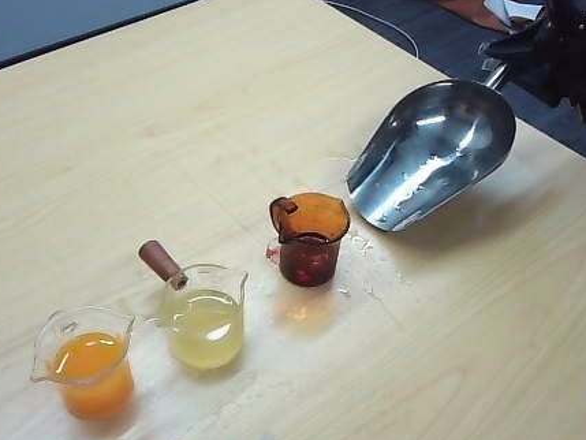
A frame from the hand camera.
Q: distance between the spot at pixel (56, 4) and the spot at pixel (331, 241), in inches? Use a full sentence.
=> Going straight from the spot at pixel (56, 4) to the spot at pixel (331, 241) covers 69.6 inches.
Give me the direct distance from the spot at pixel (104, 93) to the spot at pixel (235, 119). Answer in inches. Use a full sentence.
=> The estimated distance from the spot at pixel (235, 119) to the spot at pixel (104, 93) is 5.9 inches.
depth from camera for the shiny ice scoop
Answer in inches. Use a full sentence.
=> The camera depth at the shiny ice scoop is 22.7 inches.
